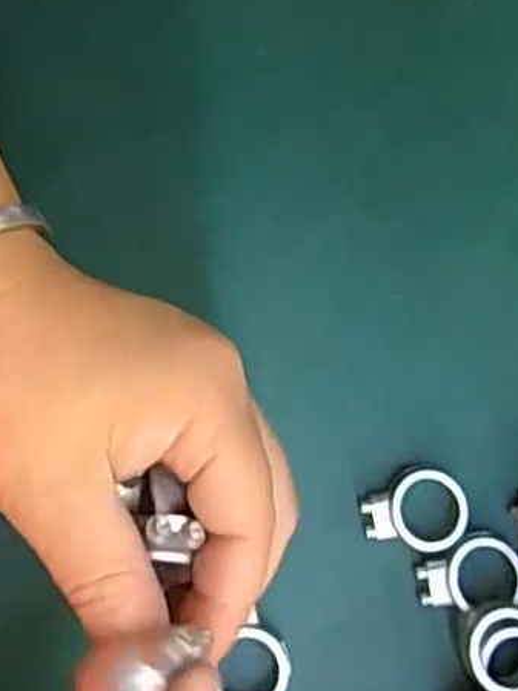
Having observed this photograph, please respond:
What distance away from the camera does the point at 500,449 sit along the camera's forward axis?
1.041 ft

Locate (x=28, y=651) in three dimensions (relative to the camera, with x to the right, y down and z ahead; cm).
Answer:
(-7.6, 9.8, 30.8)

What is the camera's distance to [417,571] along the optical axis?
1.018ft

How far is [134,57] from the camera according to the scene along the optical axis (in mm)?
320

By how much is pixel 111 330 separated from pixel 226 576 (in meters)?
0.064

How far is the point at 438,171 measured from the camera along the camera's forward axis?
317 mm

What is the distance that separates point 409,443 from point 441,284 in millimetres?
56

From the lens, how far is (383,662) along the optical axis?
1.018ft

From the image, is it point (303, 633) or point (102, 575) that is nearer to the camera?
point (102, 575)

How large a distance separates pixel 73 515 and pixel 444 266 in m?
0.168

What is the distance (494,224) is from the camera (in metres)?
0.320

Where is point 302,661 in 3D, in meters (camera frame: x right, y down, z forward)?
(0.013, 0.098, 0.306)

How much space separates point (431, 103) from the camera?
0.318 meters

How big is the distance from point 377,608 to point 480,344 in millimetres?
94

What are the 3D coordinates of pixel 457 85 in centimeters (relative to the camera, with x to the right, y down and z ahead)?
(7.5, -9.8, 31.9)

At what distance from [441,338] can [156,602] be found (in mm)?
147

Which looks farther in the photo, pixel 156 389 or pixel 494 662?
pixel 494 662

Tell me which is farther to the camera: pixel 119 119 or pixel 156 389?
pixel 119 119

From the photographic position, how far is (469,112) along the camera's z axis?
32.0cm

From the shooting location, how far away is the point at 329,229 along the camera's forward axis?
0.317 metres

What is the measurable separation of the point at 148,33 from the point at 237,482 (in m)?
0.188
